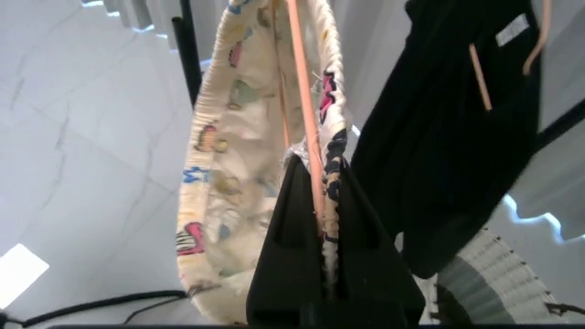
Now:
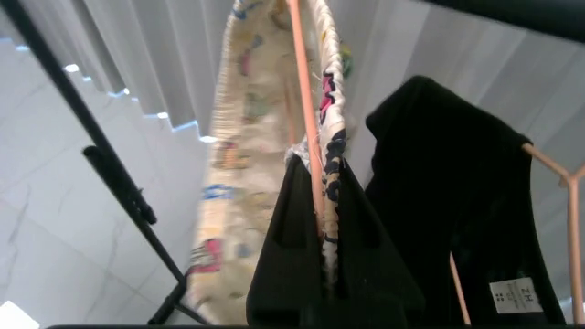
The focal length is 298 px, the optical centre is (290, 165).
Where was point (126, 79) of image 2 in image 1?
[157, 15]
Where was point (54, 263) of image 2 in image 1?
[98, 167]
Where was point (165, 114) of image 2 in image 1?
hidden
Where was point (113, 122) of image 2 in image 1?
[141, 54]
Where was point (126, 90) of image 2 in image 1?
[152, 27]
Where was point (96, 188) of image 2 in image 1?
[129, 109]
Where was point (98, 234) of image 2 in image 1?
[135, 147]
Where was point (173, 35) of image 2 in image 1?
out of view
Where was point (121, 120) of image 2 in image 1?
[147, 53]
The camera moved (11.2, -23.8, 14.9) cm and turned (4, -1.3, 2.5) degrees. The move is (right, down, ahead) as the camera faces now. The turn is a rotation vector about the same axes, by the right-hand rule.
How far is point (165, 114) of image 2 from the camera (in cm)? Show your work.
Match in image 1: hidden, so can't triangulate
Estimated depth ≈ 158.3 cm
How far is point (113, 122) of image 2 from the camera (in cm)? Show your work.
Match in image 1: (141, 54)
Lens distortion: small
Corrected for the turn = (141, 54) rotated by (-4, 1.3, -2.5) degrees = (148, 84)
Parallax in y = 84 − 122 = -38 px
Pixels from centre = 84 − 165 = -81 px
Depth = (focal length × move down − pixels from centre × move ahead) ÷ parallax = (298 × (-23.8) − (-81) × 14.9) ÷ (-38) = (-7092.4 − (-1206.9)) ÷ (-38) = -5885.5 ÷ (-38) = 154.9 cm
